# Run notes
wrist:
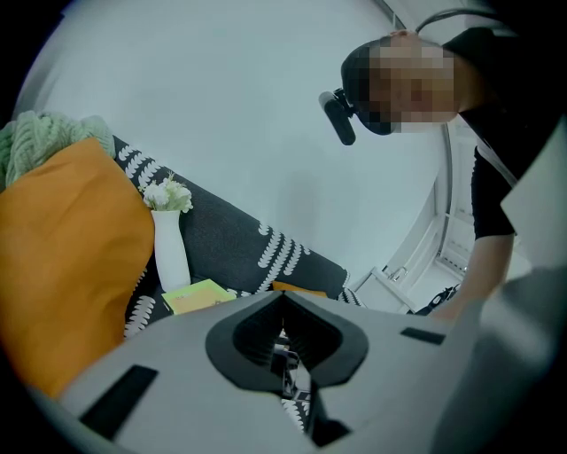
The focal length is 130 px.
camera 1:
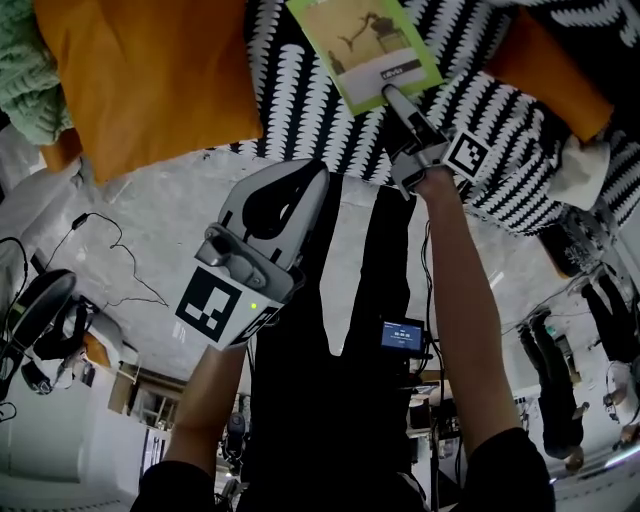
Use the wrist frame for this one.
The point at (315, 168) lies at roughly 569mm from the camera.
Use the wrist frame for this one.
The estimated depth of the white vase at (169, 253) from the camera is 297mm.
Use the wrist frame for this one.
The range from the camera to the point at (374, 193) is 752mm.
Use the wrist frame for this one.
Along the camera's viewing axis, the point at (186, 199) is 320mm out.
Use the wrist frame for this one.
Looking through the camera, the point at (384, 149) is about 634mm away.
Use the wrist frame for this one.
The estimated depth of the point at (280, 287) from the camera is 597mm.
